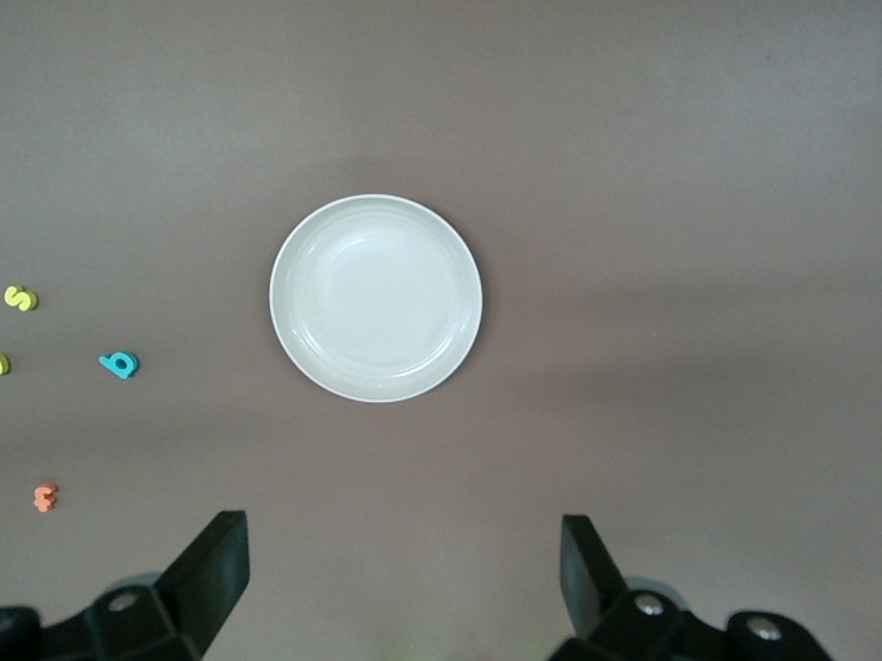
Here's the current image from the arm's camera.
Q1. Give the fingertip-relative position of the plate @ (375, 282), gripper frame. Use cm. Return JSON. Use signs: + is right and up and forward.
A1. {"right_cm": -5.2, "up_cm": 6.6, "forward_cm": 36.3}

